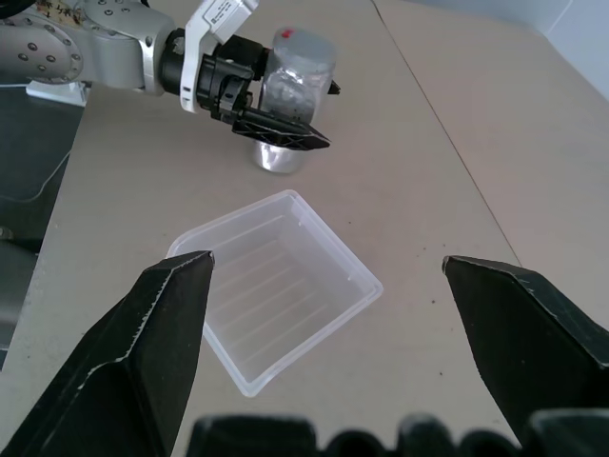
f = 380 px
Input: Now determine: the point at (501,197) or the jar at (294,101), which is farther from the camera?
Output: the point at (501,197)
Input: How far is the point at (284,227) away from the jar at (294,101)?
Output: 9.6 centimetres
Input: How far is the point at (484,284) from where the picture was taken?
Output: 8.4 centimetres
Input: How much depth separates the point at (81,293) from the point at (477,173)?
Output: 19.4 centimetres
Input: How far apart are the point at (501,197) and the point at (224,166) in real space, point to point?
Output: 30.5 centimetres
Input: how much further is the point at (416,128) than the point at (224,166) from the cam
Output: 12.5 centimetres
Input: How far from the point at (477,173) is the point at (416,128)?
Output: 9.0 centimetres
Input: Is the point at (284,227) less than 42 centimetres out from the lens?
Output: yep
